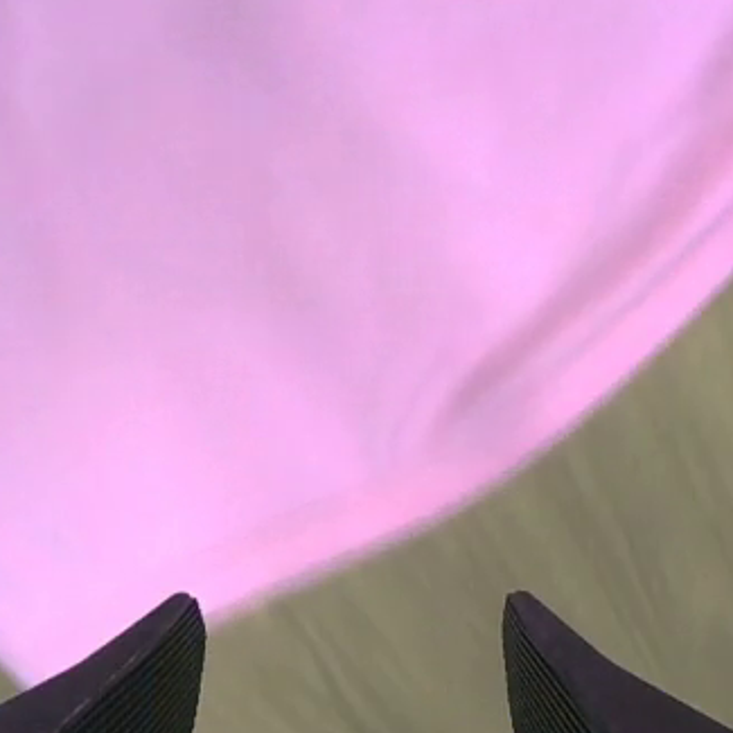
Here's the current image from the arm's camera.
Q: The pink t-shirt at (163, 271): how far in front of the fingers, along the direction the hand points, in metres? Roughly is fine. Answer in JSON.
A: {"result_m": 0.14}
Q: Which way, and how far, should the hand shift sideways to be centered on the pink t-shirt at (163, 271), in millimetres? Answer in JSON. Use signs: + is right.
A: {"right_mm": -60}
